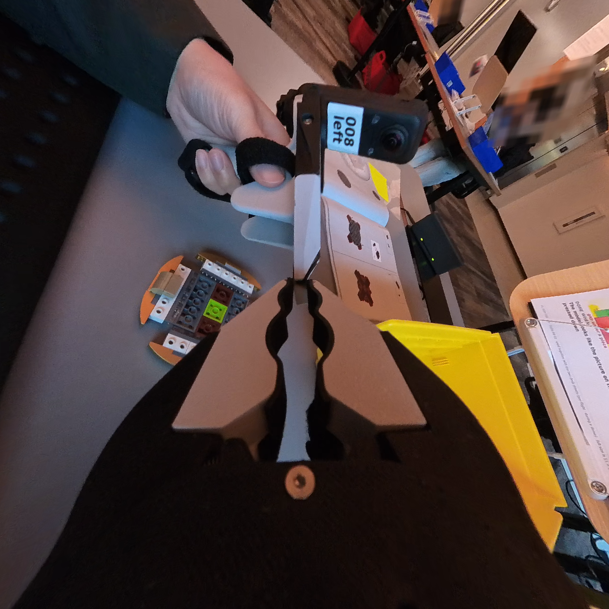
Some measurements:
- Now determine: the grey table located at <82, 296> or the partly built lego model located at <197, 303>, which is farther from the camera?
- The partly built lego model.
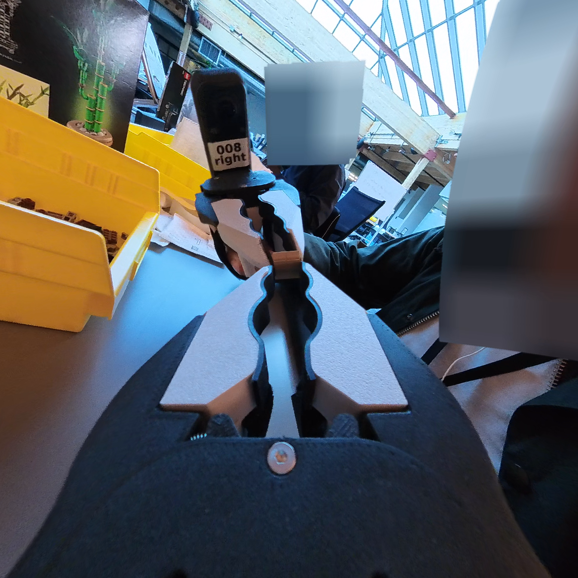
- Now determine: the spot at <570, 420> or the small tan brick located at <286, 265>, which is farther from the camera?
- The spot at <570, 420>.
